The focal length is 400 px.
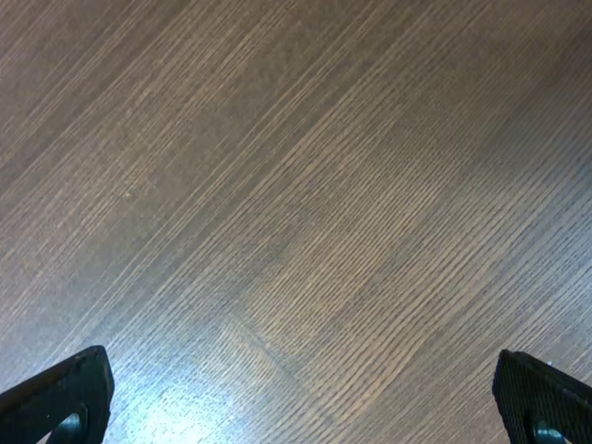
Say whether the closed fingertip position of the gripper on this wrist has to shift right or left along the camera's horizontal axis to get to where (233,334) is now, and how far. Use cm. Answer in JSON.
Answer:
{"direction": "left", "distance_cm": 4.3}

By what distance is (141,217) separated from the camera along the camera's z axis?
269mm

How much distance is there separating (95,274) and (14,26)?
0.188m

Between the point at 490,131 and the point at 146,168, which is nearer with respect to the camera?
the point at 490,131

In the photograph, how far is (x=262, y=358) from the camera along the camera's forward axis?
252mm

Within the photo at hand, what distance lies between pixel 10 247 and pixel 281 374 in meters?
0.205

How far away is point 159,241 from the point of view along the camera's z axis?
0.873ft

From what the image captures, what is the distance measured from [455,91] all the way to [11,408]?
0.837 feet

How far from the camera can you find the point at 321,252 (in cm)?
25.0

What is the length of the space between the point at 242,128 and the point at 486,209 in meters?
0.161

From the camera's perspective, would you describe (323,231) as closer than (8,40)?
Yes

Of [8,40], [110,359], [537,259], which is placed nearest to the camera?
[537,259]

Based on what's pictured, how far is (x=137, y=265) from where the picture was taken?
267mm

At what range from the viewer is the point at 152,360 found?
0.860ft

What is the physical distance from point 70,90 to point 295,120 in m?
0.160

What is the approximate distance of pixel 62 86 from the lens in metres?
0.283

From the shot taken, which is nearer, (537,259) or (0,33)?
(537,259)

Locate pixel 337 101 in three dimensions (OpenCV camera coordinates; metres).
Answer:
(0.027, -0.077, 0.254)

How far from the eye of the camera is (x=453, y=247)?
0.239 meters

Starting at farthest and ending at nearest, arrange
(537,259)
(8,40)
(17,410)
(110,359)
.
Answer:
(8,40) > (110,359) > (537,259) > (17,410)

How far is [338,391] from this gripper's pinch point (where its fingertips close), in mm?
166

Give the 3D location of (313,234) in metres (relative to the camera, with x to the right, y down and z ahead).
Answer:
(0.011, 0.008, 0.252)

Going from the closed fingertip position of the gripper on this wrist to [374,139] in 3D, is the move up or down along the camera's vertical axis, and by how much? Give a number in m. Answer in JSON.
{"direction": "up", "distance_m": 0.086}

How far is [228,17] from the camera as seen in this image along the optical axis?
10.57 inches

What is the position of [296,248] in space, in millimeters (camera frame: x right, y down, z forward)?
(1, 17, 253)

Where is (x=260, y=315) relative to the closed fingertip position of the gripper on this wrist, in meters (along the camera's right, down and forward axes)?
(-0.026, 0.024, 0.159)

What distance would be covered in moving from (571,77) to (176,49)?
253 millimetres
